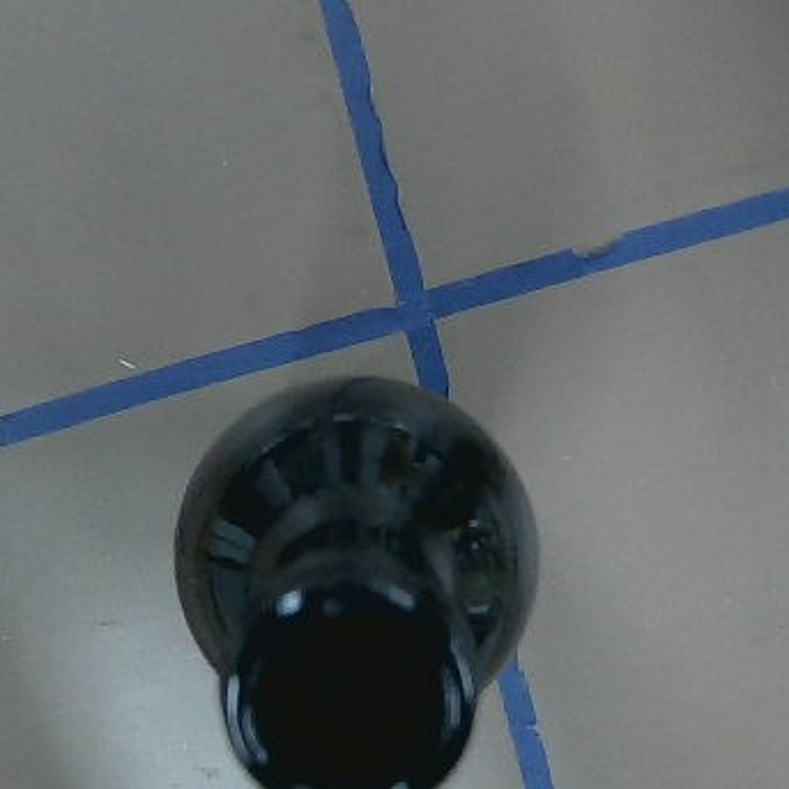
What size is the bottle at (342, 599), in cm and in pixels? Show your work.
True size ≈ 6.9 cm
Edges: (202, 650), (533, 530)
Size in pixels = √((533 - 202)² + (650 - 530)²) = 352 px
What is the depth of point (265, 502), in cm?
18.5
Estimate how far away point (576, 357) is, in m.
0.352
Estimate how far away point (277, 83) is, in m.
0.341
